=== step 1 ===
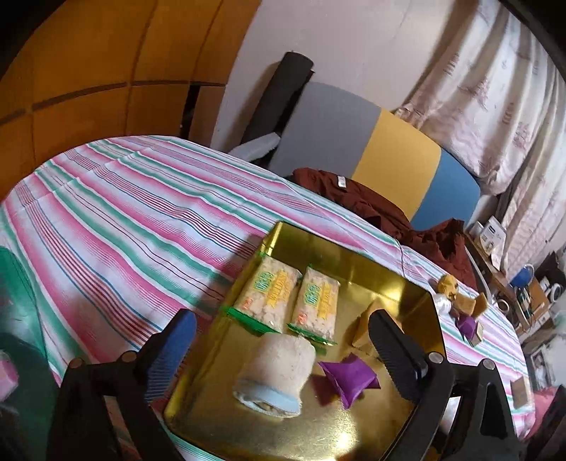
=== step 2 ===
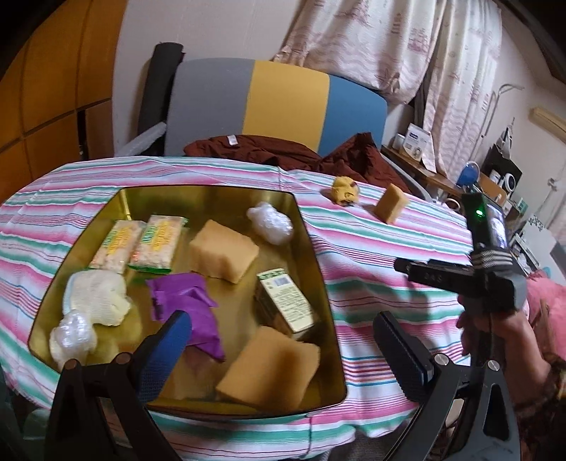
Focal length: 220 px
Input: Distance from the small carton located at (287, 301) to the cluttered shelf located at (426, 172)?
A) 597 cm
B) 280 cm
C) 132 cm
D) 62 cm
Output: C
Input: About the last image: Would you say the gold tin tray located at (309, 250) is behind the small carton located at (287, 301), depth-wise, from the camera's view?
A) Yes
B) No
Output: A
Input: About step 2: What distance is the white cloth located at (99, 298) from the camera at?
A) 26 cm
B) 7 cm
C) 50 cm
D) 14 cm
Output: D
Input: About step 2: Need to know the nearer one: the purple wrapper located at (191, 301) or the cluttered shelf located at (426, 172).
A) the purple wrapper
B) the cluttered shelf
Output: A
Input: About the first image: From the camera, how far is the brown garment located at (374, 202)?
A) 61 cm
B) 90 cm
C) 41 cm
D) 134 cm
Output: B
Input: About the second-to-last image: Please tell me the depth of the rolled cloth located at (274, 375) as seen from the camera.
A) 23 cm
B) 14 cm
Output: B
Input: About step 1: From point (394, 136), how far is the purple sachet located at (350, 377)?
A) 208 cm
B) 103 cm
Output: B
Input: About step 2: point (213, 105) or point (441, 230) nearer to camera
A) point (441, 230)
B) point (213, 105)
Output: A
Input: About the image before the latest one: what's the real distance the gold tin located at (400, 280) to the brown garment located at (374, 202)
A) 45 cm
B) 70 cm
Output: B
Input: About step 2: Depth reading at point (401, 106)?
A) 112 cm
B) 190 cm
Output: A
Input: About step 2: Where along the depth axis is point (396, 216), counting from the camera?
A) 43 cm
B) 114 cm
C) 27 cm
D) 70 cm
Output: A
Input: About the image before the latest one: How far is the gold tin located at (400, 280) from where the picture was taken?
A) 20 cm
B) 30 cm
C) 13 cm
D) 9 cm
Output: B
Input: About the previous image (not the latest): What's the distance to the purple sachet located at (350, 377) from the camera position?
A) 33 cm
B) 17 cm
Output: B
